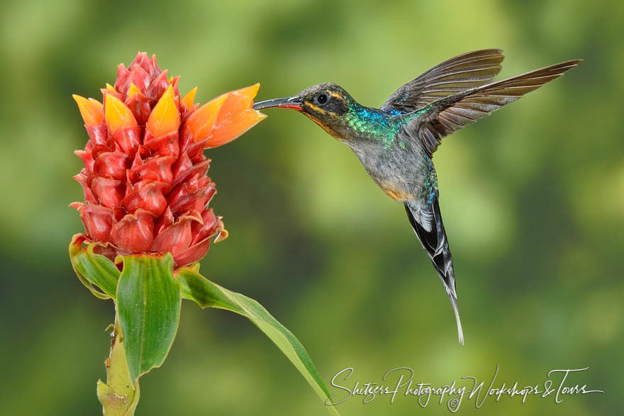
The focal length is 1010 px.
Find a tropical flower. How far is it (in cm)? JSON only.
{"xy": [155, 163], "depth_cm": 32.8}
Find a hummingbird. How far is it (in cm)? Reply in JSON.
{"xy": [418, 134], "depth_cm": 43.2}
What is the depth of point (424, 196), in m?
0.427
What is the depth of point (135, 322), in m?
0.322
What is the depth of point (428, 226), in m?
0.427
